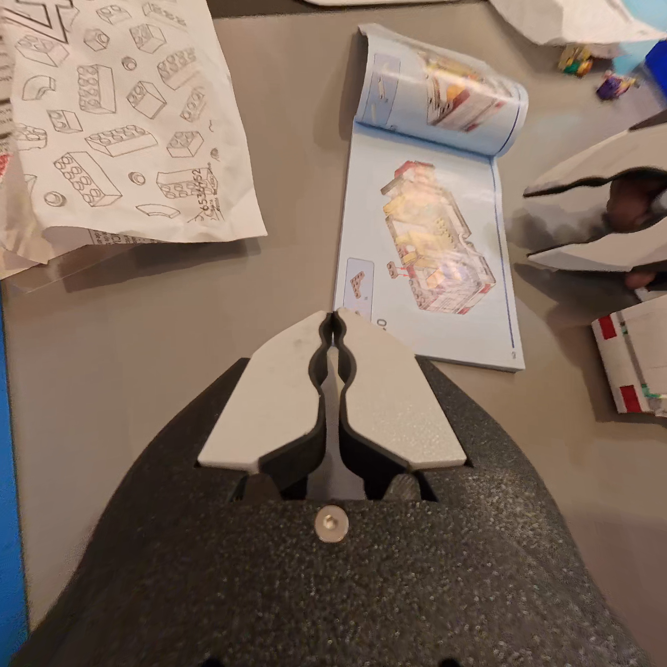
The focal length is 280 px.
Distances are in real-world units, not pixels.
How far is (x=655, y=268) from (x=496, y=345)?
0.341ft

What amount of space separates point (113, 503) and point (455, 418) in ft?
0.26

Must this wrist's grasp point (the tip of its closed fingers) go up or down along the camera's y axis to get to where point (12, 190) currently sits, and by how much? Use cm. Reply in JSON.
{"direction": "up", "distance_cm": 6.1}

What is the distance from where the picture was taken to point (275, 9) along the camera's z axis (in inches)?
10.38

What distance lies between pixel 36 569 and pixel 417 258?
24.8 centimetres

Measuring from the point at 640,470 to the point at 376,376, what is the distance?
216 millimetres

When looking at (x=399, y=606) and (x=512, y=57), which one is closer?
(x=399, y=606)

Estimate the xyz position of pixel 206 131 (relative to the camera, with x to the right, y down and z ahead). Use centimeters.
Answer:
(-7.3, -11.5, 16.0)

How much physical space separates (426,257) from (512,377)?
99 millimetres

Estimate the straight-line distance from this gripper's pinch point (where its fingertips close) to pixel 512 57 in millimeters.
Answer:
402

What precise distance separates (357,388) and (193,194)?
0.473ft

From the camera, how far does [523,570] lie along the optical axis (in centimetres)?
4.4

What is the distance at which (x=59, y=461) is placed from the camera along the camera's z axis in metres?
0.13

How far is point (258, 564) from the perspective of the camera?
4.5 cm

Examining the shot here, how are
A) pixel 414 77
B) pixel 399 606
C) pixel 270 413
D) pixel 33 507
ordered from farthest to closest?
pixel 414 77 → pixel 33 507 → pixel 270 413 → pixel 399 606

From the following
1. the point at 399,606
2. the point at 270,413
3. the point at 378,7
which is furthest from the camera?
the point at 378,7

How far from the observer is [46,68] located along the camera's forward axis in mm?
141

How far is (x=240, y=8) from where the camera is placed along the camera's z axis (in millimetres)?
255

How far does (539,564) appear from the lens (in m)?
0.05

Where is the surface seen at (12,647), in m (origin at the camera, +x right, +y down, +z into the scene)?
(-0.117, 0.114, 0.102)

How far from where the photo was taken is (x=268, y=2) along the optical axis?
0.27 meters

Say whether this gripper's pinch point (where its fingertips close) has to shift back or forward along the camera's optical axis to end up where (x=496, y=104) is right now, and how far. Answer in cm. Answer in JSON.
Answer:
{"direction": "forward", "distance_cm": 6.5}

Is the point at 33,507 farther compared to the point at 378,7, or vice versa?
the point at 378,7

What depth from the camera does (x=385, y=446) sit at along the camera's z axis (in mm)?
67

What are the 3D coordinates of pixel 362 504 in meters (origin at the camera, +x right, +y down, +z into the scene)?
(0.005, 0.032, 0.052)

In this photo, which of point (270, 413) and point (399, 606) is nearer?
point (399, 606)

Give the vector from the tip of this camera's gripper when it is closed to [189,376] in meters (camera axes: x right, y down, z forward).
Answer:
(-0.076, 0.033, 0.004)
